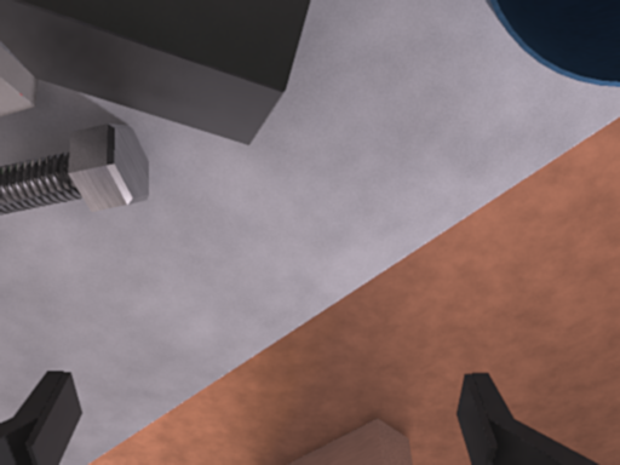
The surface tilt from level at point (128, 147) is 90 degrees.
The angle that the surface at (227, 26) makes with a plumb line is 49 degrees.
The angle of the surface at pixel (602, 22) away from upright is 3 degrees.
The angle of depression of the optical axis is 52 degrees.
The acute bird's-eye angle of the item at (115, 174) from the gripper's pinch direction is 14 degrees.
